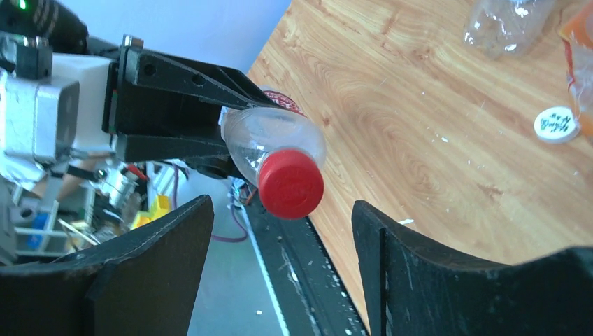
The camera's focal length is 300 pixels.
teleop check: sideways distance from claw to the white cap at (556, 127)? right: 23.0cm
how far away is the red cap at (289, 180) from the camera in this shot roughly 13.8cm
Quick check: fingertips to the white cap at (556, 127), along the approach axis, how far? roughly 10.6cm
So if I just push forward from here, do I pass within 4.1cm of the red cap at (289, 180)? Answer yes or no. yes
